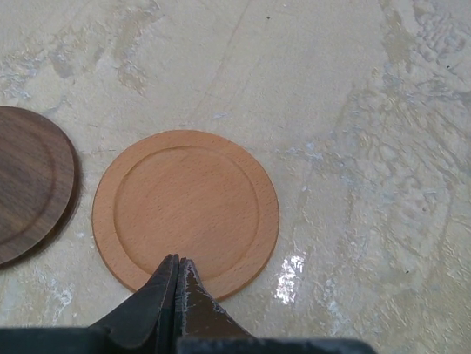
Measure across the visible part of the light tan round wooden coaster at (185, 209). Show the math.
Physical span ≈ 9.0 cm
Opposite edges: (93, 203), (279, 222)
Apparent span = √((279 - 93)² + (222 - 203)²) = 187 px
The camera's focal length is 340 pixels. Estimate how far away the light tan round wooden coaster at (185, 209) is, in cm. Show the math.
Distance = focal length · physical span / apparent span = 340 · 9.0 / 187 = 16.4 cm
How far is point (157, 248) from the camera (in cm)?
15.7
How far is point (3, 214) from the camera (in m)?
0.159
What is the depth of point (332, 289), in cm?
16.0
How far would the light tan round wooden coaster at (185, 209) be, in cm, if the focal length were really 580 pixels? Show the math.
Distance = focal length · physical span / apparent span = 580 · 9.0 / 187 = 27.9 cm
